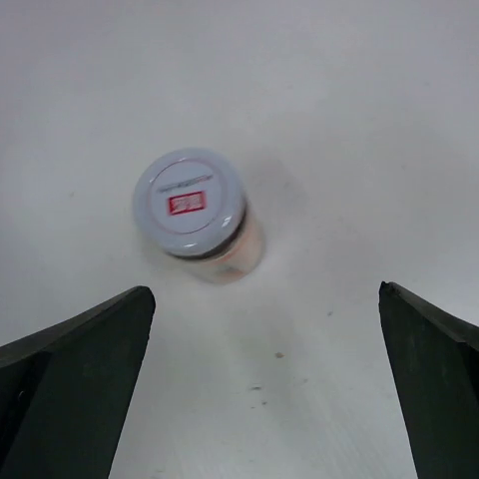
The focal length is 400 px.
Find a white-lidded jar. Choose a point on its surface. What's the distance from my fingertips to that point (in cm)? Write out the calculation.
Where the fingertips would meet: at (265, 293), depth ≈ 14.9 cm
White-lidded jar: at (192, 207), depth ≈ 21.5 cm
Forward = object depth − fingertip depth = 21.5 − 14.9 = 6.6 cm
Right of the fingertips ≈ -4.2 cm
Down from the fingertips ≈ -3.8 cm
Distance = √(forward² + right² + down²) = √(6.6² + (-4.2)² + (-3.8)²) = 8.7 cm
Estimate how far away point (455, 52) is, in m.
0.336
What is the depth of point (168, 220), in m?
0.214
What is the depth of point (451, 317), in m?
0.105
